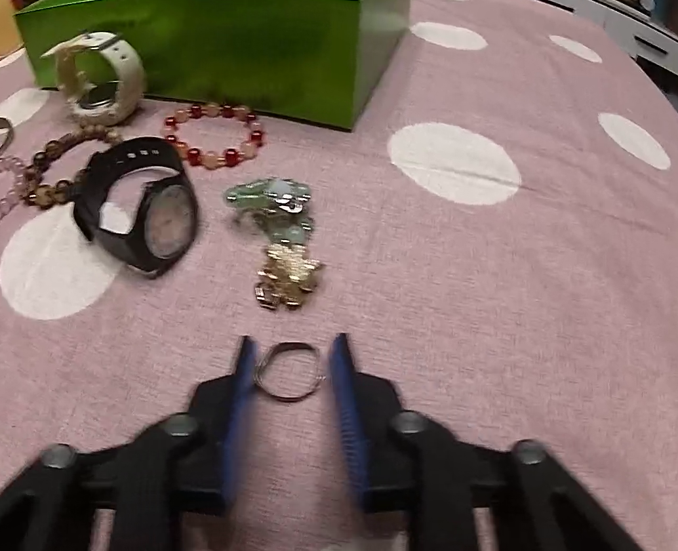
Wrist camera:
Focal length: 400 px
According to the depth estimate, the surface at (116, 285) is 14.2 cm from the camera.
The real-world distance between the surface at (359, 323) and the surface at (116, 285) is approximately 9.5 cm.
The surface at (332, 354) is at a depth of 12.3 cm.
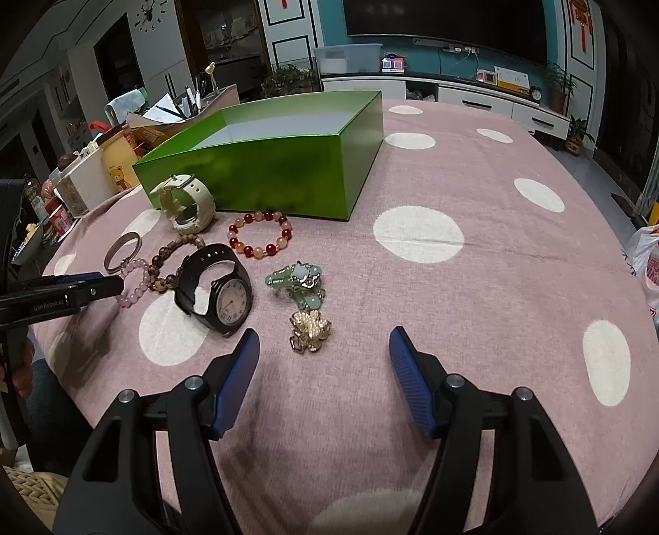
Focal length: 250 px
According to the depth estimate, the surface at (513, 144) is 30.7 cm from the camera.
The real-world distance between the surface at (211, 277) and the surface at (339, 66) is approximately 189.5 cm.
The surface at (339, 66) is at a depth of 139.5 cm.
